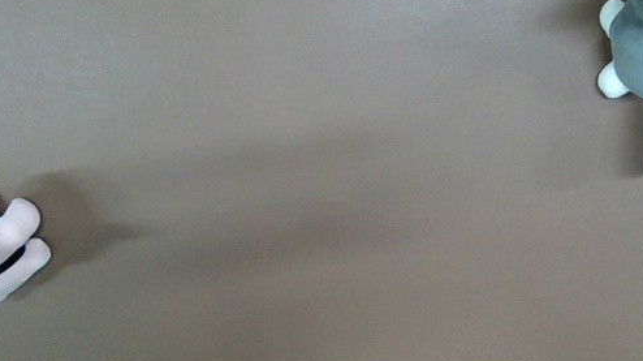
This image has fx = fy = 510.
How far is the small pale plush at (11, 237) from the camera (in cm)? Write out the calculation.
Physical size: about 11.2 cm
Endpoints: (11, 201), (11, 292)
Apparent size = 292 - 201 = 91 px
Depth = focal length * physical size / apparent size = 510 * 11.2 / 91 = 62.8 cm
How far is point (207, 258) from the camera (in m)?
0.647
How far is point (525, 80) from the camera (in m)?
0.592
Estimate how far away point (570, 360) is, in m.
0.691
